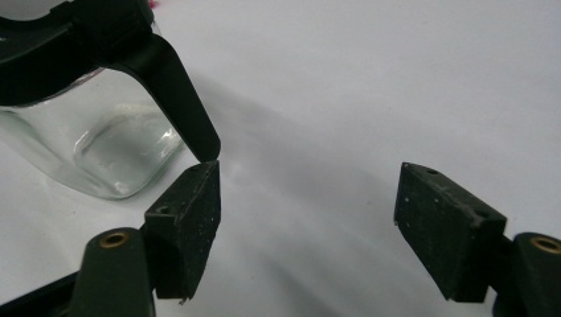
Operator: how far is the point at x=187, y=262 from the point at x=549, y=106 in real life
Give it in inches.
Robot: 8 in
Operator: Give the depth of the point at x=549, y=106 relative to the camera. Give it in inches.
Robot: 6 in
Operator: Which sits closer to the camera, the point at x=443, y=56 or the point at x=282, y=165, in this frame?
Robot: The point at x=282, y=165
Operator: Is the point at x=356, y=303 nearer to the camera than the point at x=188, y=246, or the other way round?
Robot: The point at x=188, y=246
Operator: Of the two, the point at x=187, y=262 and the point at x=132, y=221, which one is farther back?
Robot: The point at x=132, y=221
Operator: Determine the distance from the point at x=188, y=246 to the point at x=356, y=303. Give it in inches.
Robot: 3 in
